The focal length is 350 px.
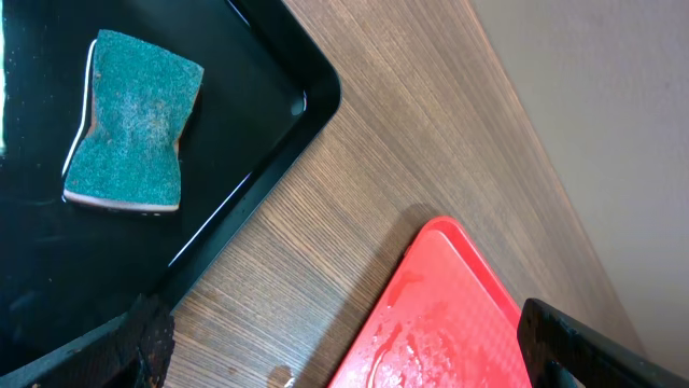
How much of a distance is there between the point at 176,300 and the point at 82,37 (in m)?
0.163

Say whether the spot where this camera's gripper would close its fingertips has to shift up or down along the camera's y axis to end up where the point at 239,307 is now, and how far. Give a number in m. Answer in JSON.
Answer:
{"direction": "down", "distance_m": 0.047}

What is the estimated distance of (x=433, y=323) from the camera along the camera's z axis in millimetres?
371

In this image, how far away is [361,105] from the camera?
324 mm

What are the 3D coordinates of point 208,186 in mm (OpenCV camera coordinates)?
(-94, -6, 239)

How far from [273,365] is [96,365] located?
22.1 cm

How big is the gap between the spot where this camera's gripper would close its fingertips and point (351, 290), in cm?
22.2

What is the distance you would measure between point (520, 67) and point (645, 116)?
0.512ft

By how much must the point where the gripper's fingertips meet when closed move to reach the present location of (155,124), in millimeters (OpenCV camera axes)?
(-105, -73, 99)

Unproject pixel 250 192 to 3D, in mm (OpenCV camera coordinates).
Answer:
(-67, -2, 245)

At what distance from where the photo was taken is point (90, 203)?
18.3 centimetres

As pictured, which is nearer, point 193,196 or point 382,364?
point 193,196

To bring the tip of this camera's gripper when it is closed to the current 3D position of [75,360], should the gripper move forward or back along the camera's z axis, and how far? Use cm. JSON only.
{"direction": "back", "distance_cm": 3.2}

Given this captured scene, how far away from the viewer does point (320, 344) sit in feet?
0.954

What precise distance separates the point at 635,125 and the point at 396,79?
0.321 m

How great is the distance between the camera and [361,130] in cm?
32.3

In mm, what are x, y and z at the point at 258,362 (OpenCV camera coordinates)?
(-65, 125, 259)

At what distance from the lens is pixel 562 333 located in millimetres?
76

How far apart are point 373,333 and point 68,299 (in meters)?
0.232

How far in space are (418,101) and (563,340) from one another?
0.323m

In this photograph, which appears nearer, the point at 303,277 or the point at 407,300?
the point at 303,277

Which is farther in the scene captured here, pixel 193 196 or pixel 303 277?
pixel 303 277

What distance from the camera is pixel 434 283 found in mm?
373

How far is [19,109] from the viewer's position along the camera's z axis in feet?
0.603

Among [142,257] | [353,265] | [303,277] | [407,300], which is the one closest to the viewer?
[142,257]

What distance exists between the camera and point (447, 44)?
1.309ft

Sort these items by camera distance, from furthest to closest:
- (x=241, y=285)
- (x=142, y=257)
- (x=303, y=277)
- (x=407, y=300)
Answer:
(x=407, y=300), (x=303, y=277), (x=241, y=285), (x=142, y=257)
